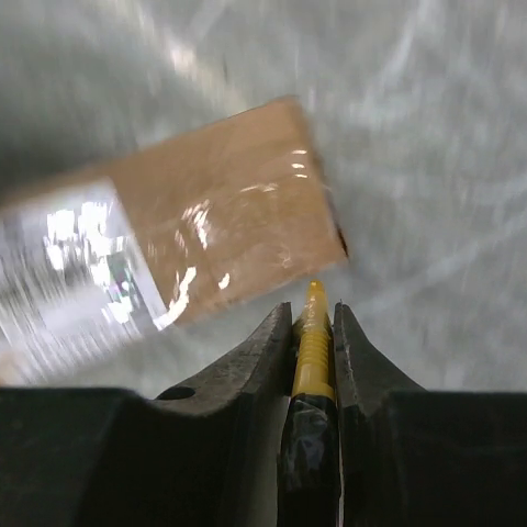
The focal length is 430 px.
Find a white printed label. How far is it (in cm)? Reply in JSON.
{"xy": [62, 288], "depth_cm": 17.4}
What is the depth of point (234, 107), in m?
0.24
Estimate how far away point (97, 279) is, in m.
0.17
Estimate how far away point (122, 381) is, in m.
0.26
